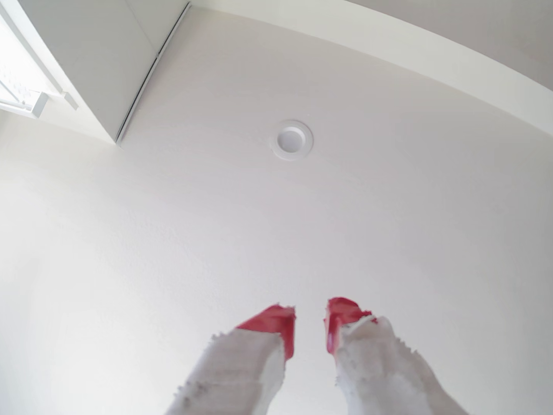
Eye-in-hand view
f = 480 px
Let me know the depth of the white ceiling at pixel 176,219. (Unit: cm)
It's 53.8 centimetres away.
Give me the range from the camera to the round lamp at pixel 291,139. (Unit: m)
Approximately 0.560 metres.
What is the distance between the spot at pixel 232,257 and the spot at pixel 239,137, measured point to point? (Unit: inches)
Estimated: 5.6 inches.
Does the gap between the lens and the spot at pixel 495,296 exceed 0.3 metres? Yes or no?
yes
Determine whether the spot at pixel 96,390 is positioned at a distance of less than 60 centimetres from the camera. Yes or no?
yes
